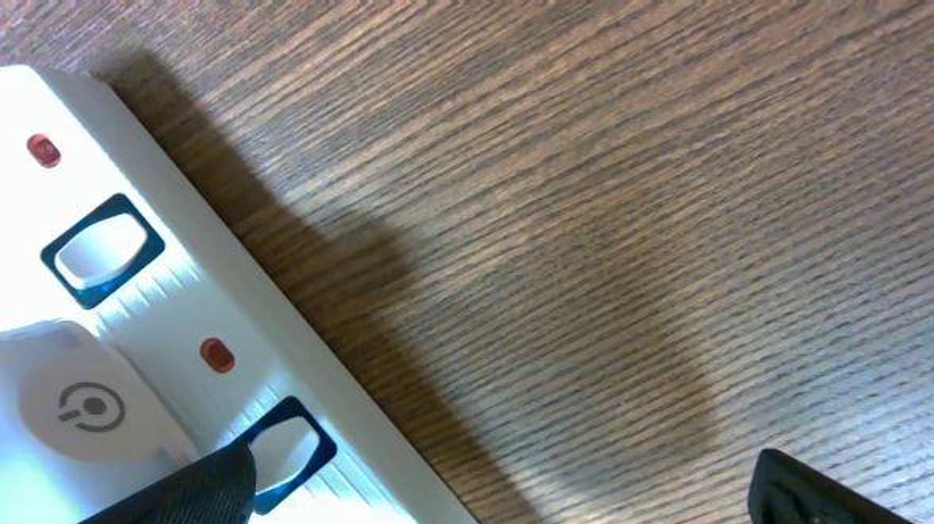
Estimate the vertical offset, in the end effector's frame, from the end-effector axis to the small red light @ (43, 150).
up 2.1 in
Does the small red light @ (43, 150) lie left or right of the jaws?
left
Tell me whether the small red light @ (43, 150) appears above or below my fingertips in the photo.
above
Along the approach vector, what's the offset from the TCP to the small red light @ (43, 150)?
1.4 in
